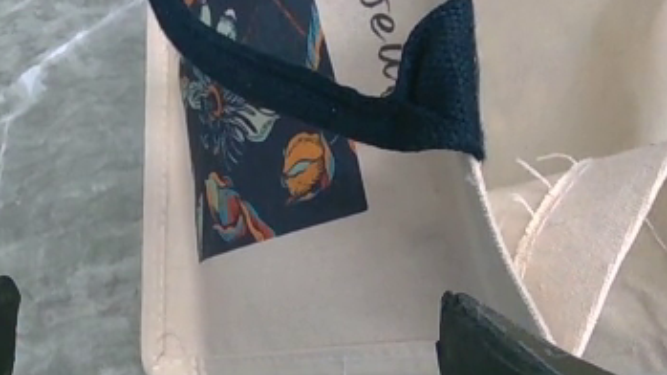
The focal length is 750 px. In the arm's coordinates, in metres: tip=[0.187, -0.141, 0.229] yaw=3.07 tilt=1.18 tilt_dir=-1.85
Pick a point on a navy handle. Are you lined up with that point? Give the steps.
Navy handle: at (430, 113)
Going straight down, the gripper lands at: (23, 360)
Gap right in the image ≈ 0.042 m
Gap up in the image ≈ 0.043 m
Image right, in the arm's axes = (cos(yaw), sin(yaw)) = (cos(3.07), sin(3.07)) = (-0.997, 0.072)
Image up, in the arm's axes = (-sin(yaw), cos(yaw)) = (-0.072, -0.997)
Move = gap right × image right + gap up × image up = 0.042 × (-0.997, 0.072) + 0.043 × (-0.072, -0.997) = (-0.045, -0.040) m
New position = tip + move = (0.187, -0.141) + (-0.045, -0.040) = (0.142, -0.181) m
Length of the move = √((-0.045)² + (-0.040)²) = 0.060 m
Lined up (within 0.02 m)? 0.060 ≥ 0.02, so no
